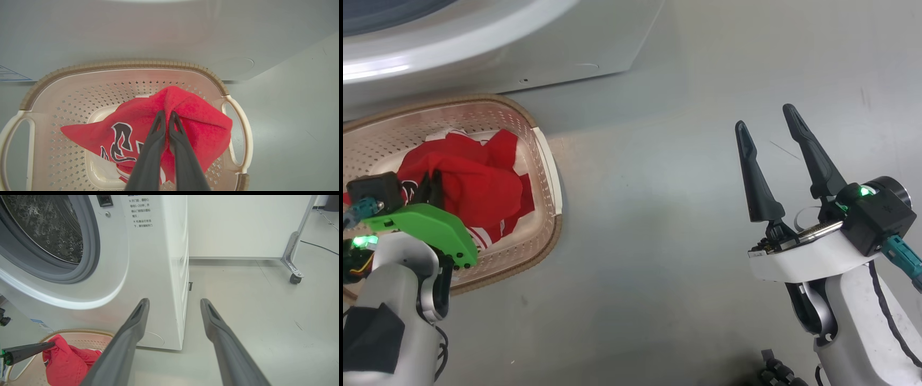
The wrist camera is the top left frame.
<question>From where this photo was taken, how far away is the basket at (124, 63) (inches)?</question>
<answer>7.7 inches or so.</answer>
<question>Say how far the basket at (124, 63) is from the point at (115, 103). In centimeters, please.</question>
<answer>About 11.1 centimeters, straight-line.</answer>
